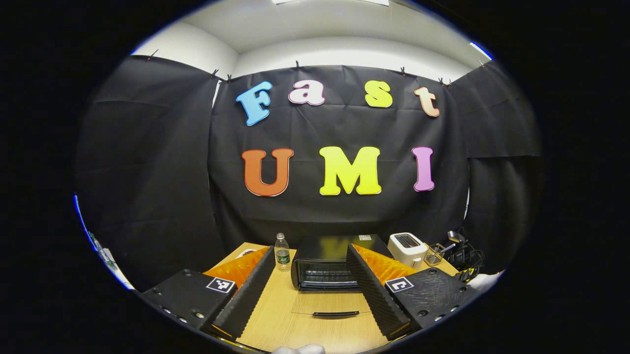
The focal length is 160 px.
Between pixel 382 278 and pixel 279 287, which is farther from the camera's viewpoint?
pixel 279 287

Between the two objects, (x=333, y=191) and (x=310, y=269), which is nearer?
(x=310, y=269)

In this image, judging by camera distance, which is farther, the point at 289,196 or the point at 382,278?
the point at 289,196

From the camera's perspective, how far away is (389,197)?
777mm

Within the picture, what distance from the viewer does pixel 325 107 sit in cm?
82.7

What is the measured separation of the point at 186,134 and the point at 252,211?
2.056ft

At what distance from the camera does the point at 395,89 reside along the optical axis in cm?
76.7

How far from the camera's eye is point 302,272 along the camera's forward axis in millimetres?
452

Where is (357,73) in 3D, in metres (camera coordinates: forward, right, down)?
(0.790, 0.294, -0.804)

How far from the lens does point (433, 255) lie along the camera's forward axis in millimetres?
477

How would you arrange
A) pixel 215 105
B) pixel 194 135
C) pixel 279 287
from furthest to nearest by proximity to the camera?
pixel 215 105
pixel 194 135
pixel 279 287

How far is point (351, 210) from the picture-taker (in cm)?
79.2

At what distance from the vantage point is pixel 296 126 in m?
0.84

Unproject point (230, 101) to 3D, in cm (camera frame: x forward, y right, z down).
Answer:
(82.1, -55.4, -60.2)

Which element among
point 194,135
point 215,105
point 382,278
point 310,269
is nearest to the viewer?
point 382,278

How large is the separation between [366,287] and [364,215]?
2.468 feet

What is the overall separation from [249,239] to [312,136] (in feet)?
2.57

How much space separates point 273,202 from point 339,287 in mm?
573

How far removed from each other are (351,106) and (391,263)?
0.93 meters

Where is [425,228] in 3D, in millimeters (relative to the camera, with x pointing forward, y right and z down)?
(759, 704, 348)

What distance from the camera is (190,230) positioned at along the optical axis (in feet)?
2.06

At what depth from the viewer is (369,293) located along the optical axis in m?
0.07

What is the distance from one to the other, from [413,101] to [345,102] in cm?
46.7
